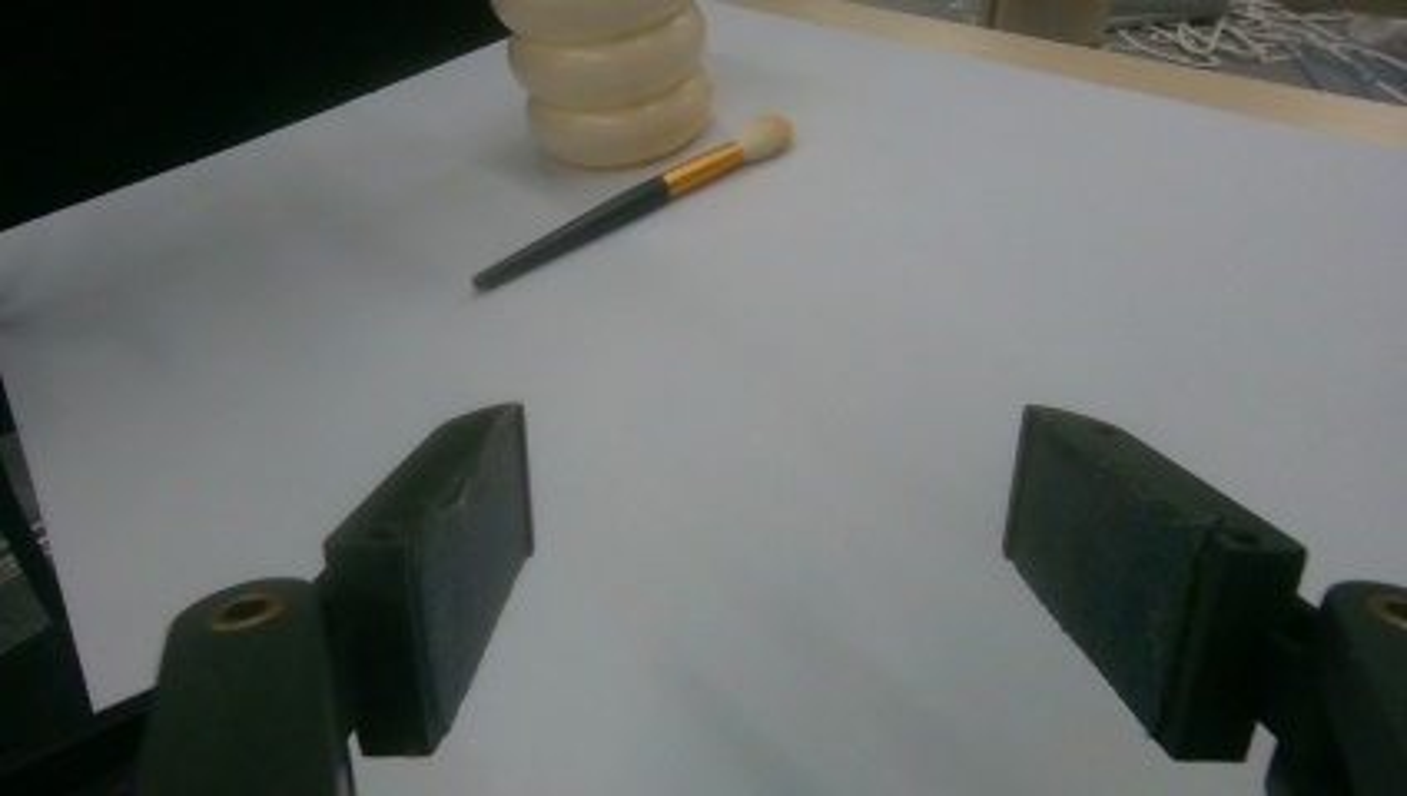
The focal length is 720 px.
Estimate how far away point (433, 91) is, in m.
0.485
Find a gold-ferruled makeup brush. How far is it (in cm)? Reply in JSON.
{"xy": [764, 140], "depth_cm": 36.3}
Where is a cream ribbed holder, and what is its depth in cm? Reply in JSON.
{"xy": [602, 54], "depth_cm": 33.9}
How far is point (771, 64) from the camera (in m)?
0.455
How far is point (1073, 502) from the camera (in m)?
0.087
